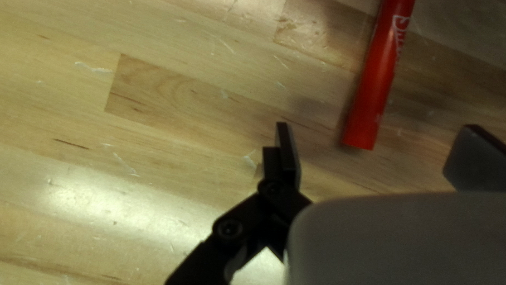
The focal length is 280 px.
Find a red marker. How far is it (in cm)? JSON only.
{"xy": [376, 84], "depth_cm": 16.1}
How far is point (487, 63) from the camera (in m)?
0.175
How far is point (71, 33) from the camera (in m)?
0.157
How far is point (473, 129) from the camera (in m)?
0.133
